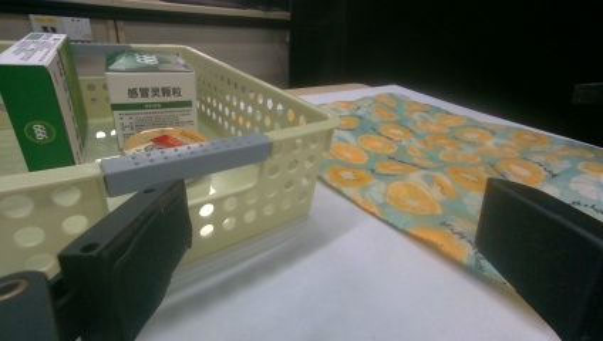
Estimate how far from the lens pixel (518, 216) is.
78 millimeters, roughly.
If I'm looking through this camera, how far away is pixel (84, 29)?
About 1177 millimeters from the camera.
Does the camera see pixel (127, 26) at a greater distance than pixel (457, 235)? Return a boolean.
True
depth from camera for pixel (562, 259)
It's roughly 66 millimeters from the lens.
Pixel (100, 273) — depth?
Pixel (100, 273) sits about 55 millimeters away.
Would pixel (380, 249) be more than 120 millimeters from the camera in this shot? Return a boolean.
True
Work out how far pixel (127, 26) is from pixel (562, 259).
They're about 1566 millimeters apart.
